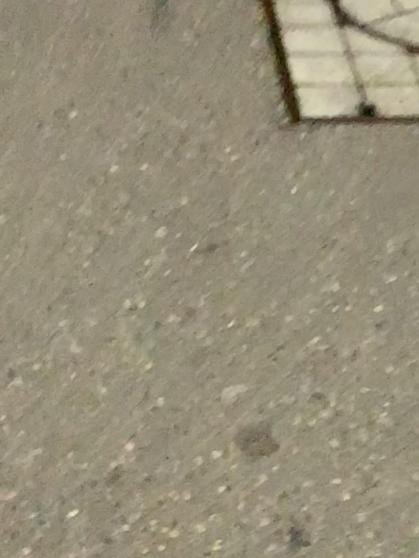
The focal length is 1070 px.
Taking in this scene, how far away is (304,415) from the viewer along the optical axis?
1.91 m

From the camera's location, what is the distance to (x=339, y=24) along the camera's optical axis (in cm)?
319

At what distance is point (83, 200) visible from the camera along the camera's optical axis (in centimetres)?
244

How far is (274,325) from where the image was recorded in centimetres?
211

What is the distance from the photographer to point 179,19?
3216 mm

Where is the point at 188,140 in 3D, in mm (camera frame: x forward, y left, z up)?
(2664, 50, 344)

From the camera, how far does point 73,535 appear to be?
169 cm

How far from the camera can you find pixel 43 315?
2118 mm

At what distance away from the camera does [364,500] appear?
176cm

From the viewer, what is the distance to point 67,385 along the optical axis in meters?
1.96
